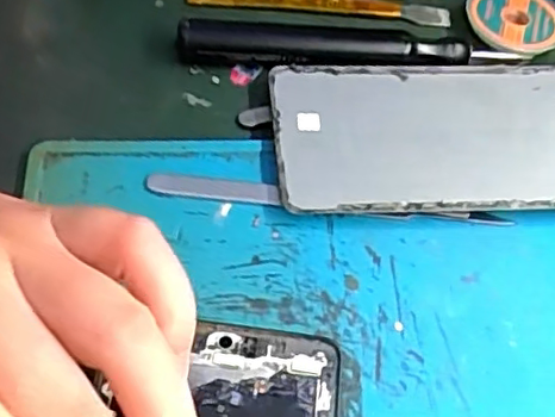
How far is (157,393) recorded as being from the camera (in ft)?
0.556

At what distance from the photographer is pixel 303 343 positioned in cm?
22.7

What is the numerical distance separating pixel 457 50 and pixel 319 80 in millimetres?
62

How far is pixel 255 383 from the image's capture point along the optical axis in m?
0.218

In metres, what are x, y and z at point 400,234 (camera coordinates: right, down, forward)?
(0.045, 0.009, 0.259)

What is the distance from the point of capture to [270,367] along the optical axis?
0.727 feet

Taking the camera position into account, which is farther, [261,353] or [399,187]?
[399,187]

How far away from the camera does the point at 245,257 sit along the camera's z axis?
0.251 m

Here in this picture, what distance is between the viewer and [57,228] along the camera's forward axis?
0.192m

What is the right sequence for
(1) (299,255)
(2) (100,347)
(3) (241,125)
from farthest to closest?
(3) (241,125)
(1) (299,255)
(2) (100,347)

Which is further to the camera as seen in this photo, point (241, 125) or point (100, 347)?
point (241, 125)

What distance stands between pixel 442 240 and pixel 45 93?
0.553 feet

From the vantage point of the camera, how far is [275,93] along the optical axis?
0.943 ft

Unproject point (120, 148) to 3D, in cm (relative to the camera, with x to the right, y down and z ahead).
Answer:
(-6.0, -2.3, 27.1)

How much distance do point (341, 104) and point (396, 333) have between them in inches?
3.88

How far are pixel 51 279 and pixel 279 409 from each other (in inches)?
3.25

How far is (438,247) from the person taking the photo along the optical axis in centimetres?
25.9

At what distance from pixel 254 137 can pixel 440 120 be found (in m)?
0.074

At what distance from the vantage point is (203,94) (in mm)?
298

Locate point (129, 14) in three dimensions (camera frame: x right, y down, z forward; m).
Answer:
(-0.067, -0.087, 0.321)

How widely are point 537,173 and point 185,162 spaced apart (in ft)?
0.441

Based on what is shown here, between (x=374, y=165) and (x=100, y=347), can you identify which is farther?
(x=374, y=165)

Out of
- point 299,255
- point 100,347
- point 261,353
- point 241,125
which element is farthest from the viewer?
point 241,125
